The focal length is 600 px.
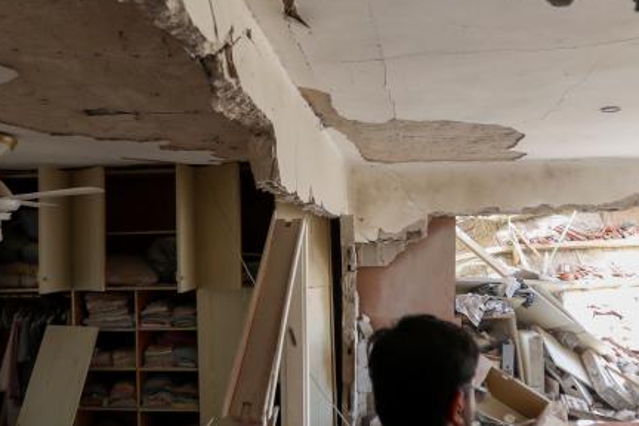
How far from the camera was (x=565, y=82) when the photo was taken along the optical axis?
104 inches

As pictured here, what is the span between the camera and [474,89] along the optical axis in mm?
2726

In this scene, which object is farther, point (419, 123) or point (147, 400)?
point (147, 400)

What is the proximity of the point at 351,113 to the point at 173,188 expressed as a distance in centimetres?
243

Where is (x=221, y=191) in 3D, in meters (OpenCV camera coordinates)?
(-0.76, -0.17, 4.84)

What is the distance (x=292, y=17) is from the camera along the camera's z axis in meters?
1.93

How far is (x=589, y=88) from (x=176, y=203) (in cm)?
303

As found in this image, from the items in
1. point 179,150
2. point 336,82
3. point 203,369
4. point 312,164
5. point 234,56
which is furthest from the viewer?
point 203,369

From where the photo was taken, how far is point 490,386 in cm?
589

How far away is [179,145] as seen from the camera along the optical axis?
3.73 meters

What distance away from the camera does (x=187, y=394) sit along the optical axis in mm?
4811

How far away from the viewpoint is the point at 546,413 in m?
5.27

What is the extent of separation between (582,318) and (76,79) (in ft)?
33.1

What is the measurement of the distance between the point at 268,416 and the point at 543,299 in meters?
6.12

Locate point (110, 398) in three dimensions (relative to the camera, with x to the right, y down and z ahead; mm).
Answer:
(-1652, 1491, 4871)

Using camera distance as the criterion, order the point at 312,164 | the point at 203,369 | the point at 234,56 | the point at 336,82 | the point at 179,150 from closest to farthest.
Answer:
the point at 234,56, the point at 336,82, the point at 312,164, the point at 179,150, the point at 203,369

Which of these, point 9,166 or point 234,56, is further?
point 9,166

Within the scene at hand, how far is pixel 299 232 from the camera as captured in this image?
316cm

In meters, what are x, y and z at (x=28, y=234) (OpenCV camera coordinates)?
(-2.38, 0.18, 5.13)

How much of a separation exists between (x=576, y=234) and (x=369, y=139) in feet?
32.8

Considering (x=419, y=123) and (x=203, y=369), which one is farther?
(x=203, y=369)

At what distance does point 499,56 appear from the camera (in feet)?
7.54

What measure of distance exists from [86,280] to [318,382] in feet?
6.84
